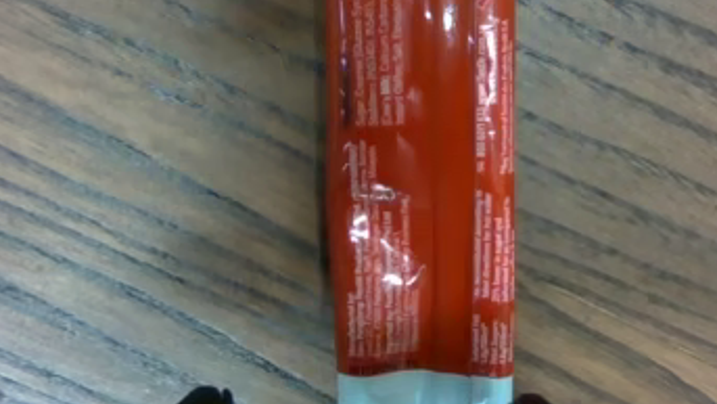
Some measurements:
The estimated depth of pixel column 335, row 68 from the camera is 10.1 centimeters.
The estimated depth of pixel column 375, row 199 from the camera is 10.4 centimeters.
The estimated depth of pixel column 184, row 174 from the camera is 11.1 centimeters.
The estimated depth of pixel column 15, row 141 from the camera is 10.8 centimeters.
